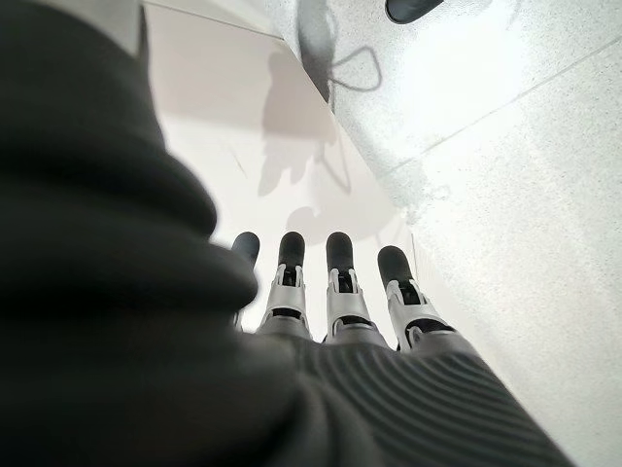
Camera distance of the pale speckled floor located at column 504, row 165?
A) 1.04 meters B) 2.20 meters C) 0.49 meters
Answer:
C
What's the camera's distance to the spot at column 516, row 308?
A) 2.35 meters B) 1.15 meters C) 0.57 meters D) 0.28 meters
Answer:
C
Would you say the spot at column 380, row 148 lies more than 0.69 meters from where the camera is?
A) Yes B) No
Answer:
B
Judging by depth only, is the spot at column 291, row 115 nearer to the viewer than the spot at column 472, row 210?
A) No B) Yes
Answer:
B
